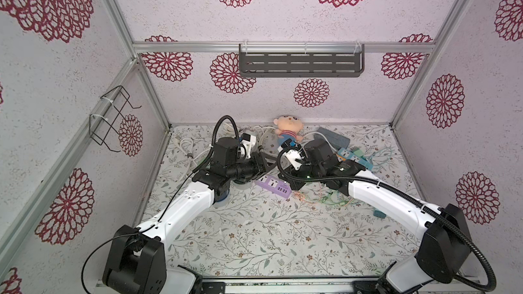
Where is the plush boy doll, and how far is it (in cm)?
(290, 125), 112.6 cm
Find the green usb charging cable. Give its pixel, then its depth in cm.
(325, 200), 96.5 cm
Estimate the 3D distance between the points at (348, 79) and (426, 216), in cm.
77.3
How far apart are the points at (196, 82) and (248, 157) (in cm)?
55.3
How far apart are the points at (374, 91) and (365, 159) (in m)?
0.33
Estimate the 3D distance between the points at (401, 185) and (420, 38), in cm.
59.4
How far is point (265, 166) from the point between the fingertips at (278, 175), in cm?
10.6
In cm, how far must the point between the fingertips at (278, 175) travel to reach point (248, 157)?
13.5
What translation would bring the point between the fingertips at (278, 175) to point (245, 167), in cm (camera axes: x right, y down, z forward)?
-9.7, -3.5, -10.5
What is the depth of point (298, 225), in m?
0.91
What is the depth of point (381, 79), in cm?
109.0
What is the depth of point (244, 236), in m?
0.88
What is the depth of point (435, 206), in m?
0.47
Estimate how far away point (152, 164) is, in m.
1.14
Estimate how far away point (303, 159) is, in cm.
71.4
